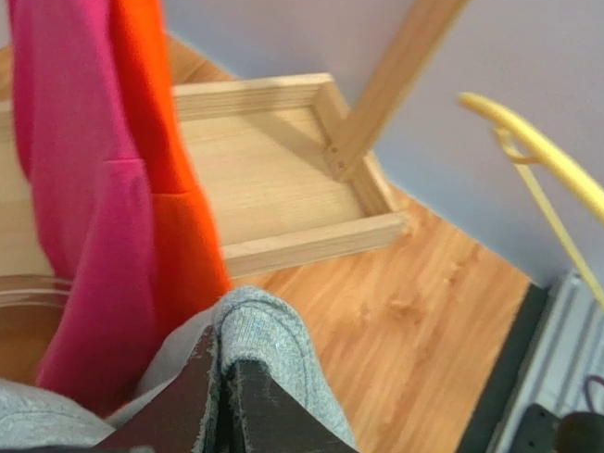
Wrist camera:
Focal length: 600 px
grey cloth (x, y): 277,337
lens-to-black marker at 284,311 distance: Not in view.
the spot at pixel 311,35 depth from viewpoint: 77.3 cm.
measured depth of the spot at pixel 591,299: 80.5 cm.
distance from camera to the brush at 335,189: Brush not visible.
